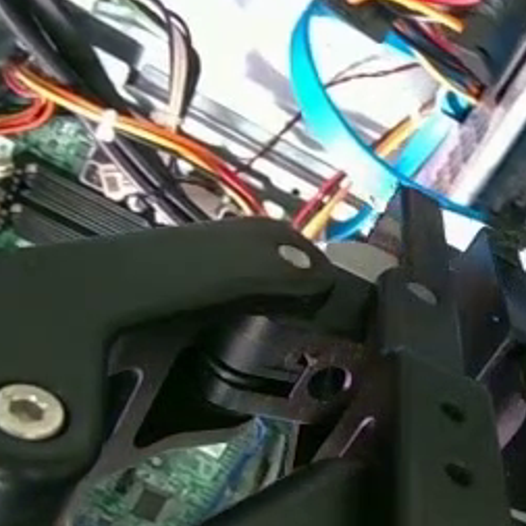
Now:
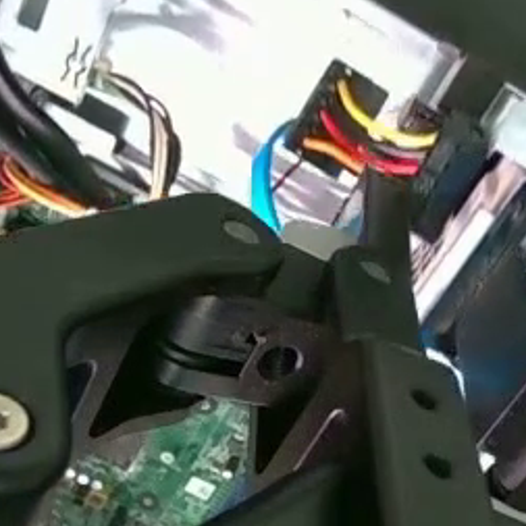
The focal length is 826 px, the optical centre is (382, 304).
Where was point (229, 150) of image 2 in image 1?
[246, 82]
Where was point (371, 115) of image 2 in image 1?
out of view
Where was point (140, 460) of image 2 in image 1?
hidden
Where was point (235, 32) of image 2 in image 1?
out of view
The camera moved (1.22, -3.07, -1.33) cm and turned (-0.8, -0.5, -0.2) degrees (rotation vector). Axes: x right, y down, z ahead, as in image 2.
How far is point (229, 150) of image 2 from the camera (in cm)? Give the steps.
In image 1: (246, 82)
Lens distortion: small
Corrected for the turn = (246, 82) rotated by (0.8, 0.5, 0.2) degrees = (254, 69)
Shift in y = 69 − 150 = -81 px
Pixels from centre = 69 − 304 = -235 px
Depth = (focal length × move down − pixels from centre × move ahead) ÷ shift = (826 × (-3.07) − (-235) × (-1.33)) ÷ (-81) = (-2535.82 − 312.55) ÷ (-81) = -2848.37 ÷ (-81) = 35.2 cm
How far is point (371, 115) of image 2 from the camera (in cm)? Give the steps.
In image 1: out of view, so can't triangulate
Depth ≈ 17.2 cm
